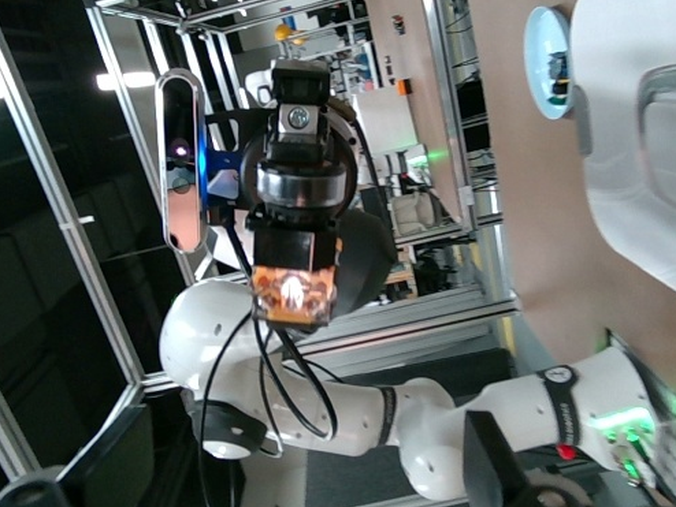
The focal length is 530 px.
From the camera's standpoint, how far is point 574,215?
94.6 cm

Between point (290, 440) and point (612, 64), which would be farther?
point (290, 440)

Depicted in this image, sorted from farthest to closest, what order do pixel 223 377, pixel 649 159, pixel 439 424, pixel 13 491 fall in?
pixel 439 424, pixel 223 377, pixel 649 159, pixel 13 491

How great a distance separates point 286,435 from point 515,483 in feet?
2.399

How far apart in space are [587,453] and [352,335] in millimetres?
797

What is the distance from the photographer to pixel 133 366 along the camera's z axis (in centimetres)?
161.1

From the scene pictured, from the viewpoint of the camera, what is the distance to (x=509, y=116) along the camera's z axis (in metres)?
1.186

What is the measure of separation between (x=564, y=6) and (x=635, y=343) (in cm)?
53.5

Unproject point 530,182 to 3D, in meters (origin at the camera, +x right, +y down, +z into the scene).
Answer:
(0.424, -0.158, 1.154)

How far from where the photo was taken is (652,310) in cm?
74.3

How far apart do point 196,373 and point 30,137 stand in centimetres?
100.9

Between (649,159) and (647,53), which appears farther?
(649,159)

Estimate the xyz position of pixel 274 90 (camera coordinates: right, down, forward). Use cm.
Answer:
(-4.1, -10.6, 34.1)

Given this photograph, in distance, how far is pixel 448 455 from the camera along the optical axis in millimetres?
768

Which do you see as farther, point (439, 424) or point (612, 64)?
point (439, 424)

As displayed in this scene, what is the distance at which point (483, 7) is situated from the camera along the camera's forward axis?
1.171 meters

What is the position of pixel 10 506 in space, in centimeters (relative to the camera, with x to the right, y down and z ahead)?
(-6.3, 4.9, 10.5)

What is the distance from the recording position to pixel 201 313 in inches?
27.54

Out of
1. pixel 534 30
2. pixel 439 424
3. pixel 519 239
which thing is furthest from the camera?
pixel 519 239

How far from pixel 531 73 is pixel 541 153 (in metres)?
0.171

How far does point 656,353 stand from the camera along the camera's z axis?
76.0 centimetres

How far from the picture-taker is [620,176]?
420mm

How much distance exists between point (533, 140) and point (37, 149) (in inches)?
48.27
